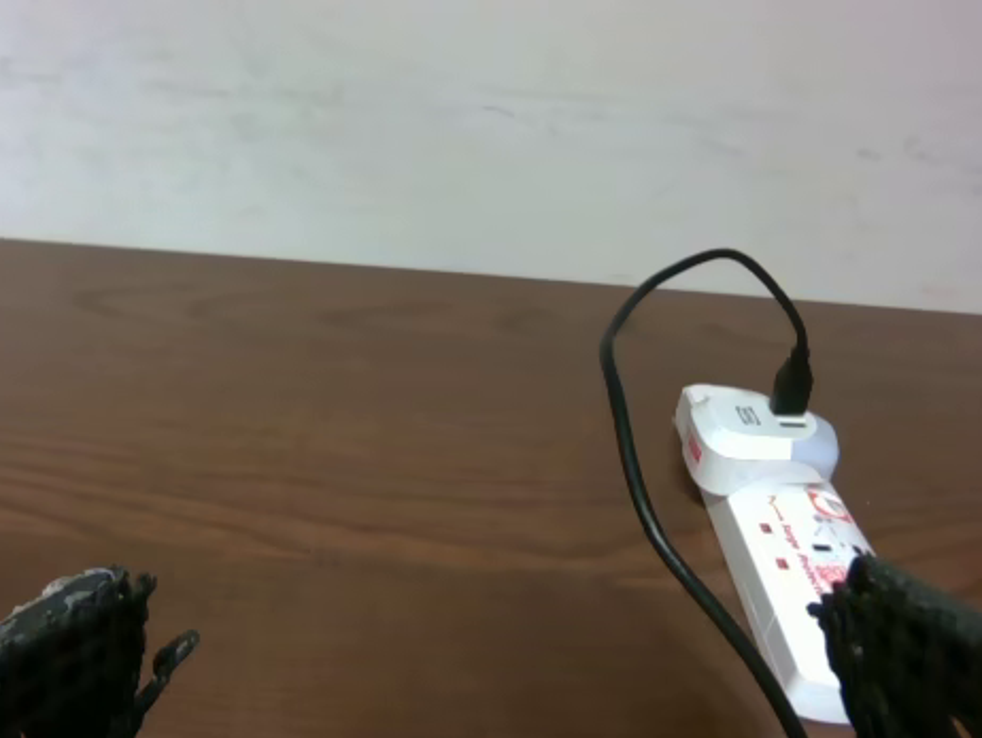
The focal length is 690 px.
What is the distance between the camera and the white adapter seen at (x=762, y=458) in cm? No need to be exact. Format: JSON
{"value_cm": 33}
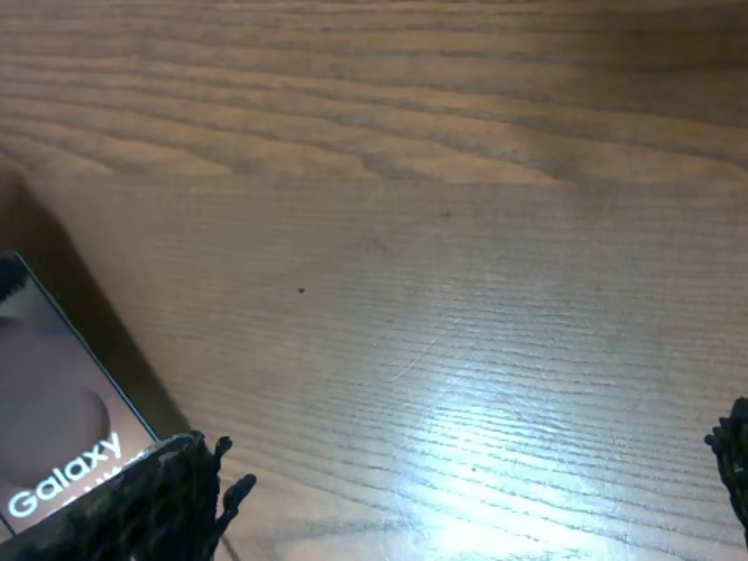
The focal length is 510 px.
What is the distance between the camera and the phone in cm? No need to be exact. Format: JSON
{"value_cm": 29}
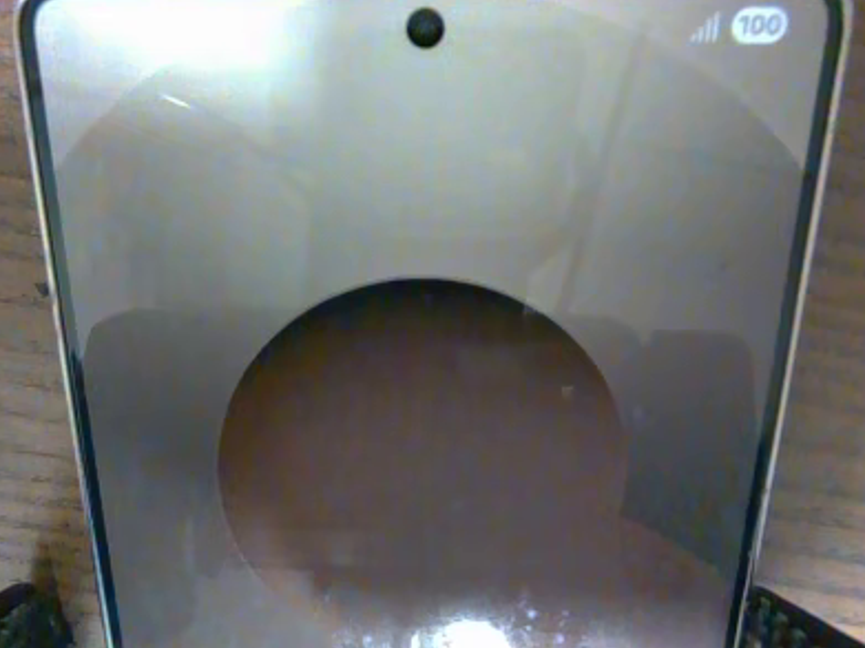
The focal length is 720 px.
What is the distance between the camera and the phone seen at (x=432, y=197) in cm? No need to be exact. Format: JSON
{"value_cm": 8}
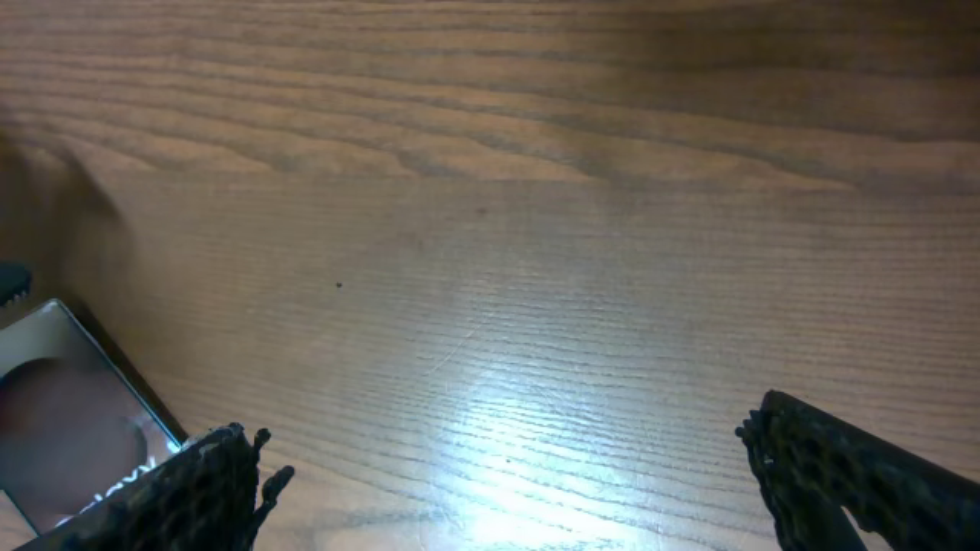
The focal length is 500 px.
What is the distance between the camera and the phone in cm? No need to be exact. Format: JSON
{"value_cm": 32}
